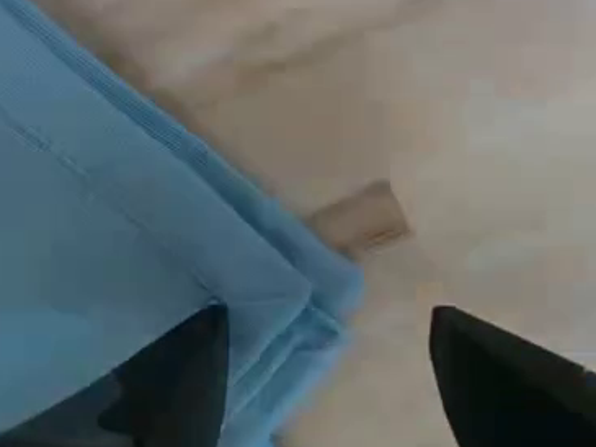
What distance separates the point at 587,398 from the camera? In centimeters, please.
About 6.7 cm.
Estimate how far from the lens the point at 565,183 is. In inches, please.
Roughly 4.2 in.
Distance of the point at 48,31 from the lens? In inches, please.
3.9 in, roughly.
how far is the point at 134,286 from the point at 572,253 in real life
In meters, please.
Roughly 0.092 m in a straight line.
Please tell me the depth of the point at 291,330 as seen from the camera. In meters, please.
0.113 m from the camera.
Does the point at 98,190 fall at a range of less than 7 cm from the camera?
No.
